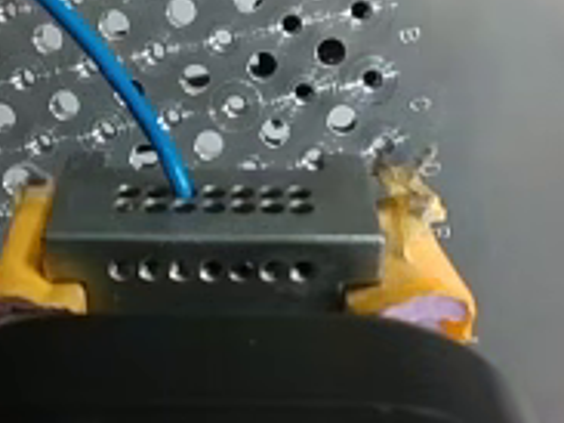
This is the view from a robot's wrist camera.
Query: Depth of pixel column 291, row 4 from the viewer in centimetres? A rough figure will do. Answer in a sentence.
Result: From the lens, pixel column 291, row 4 is about 26 cm away.
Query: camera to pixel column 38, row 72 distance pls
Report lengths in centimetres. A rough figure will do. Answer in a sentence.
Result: The depth at pixel column 38, row 72 is 27 cm.
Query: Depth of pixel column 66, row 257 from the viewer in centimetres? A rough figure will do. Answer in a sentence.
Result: The camera sees pixel column 66, row 257 at a depth of 12 cm.
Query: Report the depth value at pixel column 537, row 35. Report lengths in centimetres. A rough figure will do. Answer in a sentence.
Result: In camera coordinates, pixel column 537, row 35 has a depth of 27 cm.
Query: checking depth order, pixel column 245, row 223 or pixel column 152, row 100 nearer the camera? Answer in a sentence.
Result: Comparing pixel column 245, row 223 with pixel column 152, row 100, the nearer to the camera is pixel column 245, row 223.
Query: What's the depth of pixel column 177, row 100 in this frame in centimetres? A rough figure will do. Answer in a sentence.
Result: Pixel column 177, row 100 appears at a camera distance of 27 cm.
